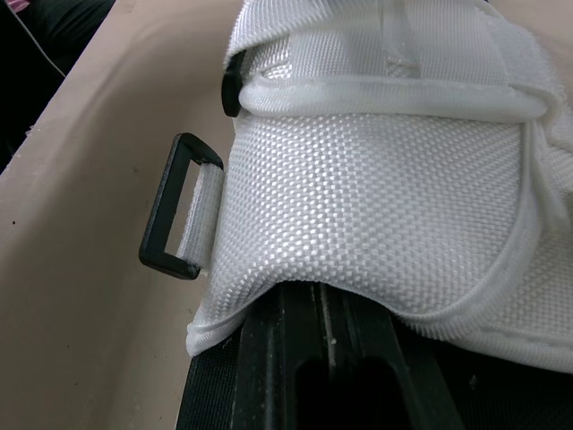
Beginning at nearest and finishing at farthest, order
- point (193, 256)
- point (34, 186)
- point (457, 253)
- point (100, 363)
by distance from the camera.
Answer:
point (457, 253) → point (193, 256) → point (100, 363) → point (34, 186)

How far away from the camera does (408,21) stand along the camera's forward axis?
0.259 feet

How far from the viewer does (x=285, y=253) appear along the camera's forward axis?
0.198 feet

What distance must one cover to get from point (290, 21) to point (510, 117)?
0.051m

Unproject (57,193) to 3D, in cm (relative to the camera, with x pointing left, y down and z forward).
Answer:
(10.4, -0.9, 16.2)

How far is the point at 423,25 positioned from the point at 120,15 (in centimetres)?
29.7

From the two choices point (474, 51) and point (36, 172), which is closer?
point (474, 51)

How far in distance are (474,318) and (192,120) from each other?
15.7cm

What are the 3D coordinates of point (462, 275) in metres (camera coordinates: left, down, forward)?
(-0.030, 0.011, 0.060)

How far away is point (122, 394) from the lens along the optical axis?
0.102m

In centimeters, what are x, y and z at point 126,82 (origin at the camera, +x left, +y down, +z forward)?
(9.7, -8.0, 21.6)

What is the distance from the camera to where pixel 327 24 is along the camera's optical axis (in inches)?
2.94

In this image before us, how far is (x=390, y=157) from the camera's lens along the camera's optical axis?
65mm

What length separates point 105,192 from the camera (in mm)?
157

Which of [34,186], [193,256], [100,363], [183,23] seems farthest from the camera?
[183,23]

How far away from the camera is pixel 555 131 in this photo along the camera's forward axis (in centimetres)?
7.8

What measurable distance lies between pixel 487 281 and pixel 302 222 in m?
0.035

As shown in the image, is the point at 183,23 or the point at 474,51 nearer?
the point at 474,51

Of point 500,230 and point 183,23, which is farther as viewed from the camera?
point 183,23

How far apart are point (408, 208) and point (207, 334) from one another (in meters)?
0.049

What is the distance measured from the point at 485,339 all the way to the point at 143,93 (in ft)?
0.675

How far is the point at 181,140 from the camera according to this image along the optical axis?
9.7 cm

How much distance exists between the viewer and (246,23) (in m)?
0.080
